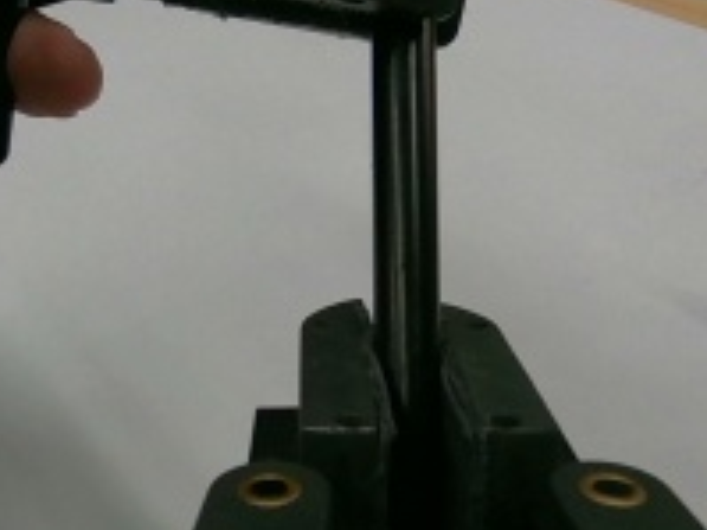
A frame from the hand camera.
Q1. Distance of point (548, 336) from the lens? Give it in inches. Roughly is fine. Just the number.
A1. 10

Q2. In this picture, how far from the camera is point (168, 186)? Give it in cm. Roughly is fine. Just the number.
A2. 33

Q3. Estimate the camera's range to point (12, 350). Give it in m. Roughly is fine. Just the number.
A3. 0.25

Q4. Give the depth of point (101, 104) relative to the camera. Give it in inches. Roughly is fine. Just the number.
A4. 15

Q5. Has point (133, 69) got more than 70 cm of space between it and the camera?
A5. No

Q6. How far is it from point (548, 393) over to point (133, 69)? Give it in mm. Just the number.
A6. 287

